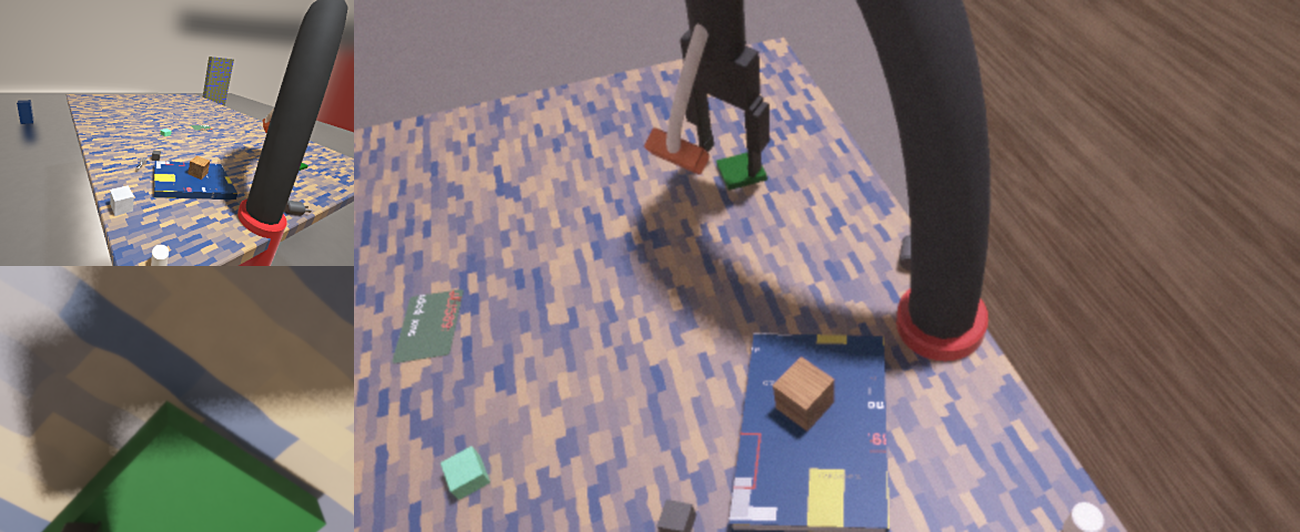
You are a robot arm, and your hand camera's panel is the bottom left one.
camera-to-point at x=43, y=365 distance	12 centimeters
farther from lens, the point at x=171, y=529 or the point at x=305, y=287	the point at x=171, y=529
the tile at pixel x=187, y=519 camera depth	13 centimeters
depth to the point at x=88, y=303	11 centimeters
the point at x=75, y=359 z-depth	12 centimeters
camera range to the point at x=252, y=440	13 centimeters
